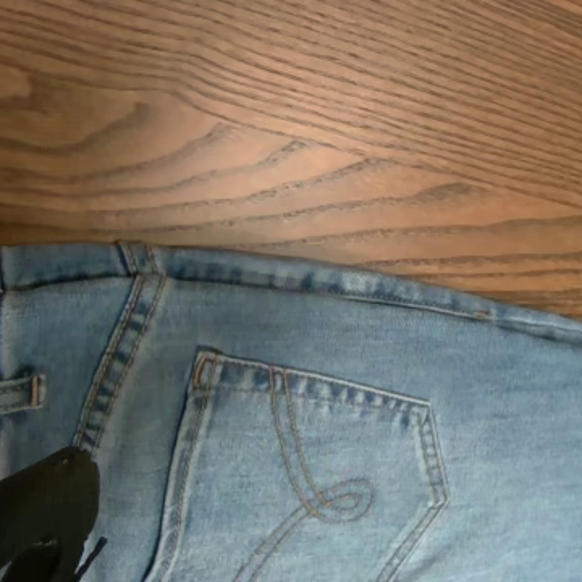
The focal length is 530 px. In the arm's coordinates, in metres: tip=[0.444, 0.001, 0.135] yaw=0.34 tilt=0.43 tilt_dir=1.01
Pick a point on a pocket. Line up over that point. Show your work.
Pocket: pixel (317, 471)
Where the gripper would land: (237, 313)
Offset right in the picture: about 0.033 m
Offset up in the picture: about -0.077 m
Picture right, in the arm's axes = (cos(yaw), sin(yaw)) = (cos(0.34), sin(0.34)) = (0.943, 0.333)
Picture up, in the arm's axes = (-sin(yaw), cos(yaw)) = (-0.333, 0.943)
Move = offset right * picture right + offset up * picture up = 0.033 * (0.943, 0.333) + (-0.077) * (-0.333, 0.943) = (0.057, -0.062) m
New position = tip + move = (0.444, 0.001) + (0.057, -0.062) = (0.501, -0.061) m
Distance to move = sqrt(0.057^2 + (-0.062)^2) = 0.084 m
Lined up before moving (within 0.02 m)? 0.084 >= 0.02, so no
